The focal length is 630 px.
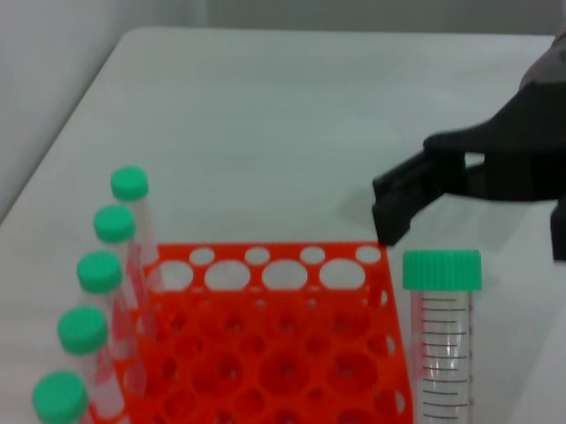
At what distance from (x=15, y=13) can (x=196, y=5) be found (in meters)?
0.601

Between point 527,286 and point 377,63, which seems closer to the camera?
point 527,286

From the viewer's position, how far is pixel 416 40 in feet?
2.534

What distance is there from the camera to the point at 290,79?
2.321ft

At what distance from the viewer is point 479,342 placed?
42.6 cm

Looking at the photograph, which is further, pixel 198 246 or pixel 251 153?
pixel 251 153

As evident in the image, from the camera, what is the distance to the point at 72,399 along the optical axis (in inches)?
10.01

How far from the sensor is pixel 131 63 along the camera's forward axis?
739 mm

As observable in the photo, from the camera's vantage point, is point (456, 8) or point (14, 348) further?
point (456, 8)

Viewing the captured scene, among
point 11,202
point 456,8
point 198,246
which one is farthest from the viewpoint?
point 456,8

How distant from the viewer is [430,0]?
1107 millimetres

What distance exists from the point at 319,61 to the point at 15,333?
45.6 cm

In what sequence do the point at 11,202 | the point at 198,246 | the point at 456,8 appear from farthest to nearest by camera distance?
1. the point at 456,8
2. the point at 11,202
3. the point at 198,246

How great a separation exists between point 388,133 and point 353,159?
2.25 inches

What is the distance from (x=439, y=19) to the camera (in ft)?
3.701

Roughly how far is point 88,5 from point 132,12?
13.5 cm

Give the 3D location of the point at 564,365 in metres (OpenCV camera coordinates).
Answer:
(0.182, 0.100, 0.411)

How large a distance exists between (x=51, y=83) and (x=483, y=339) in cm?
47.6

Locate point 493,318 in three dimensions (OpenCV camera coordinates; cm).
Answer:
(14.7, 7.5, 44.2)

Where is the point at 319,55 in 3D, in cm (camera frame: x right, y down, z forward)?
(4.3, -18.4, 75.0)

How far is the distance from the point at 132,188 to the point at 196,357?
106 millimetres

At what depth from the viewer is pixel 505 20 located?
3.698ft

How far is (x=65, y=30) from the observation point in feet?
2.191
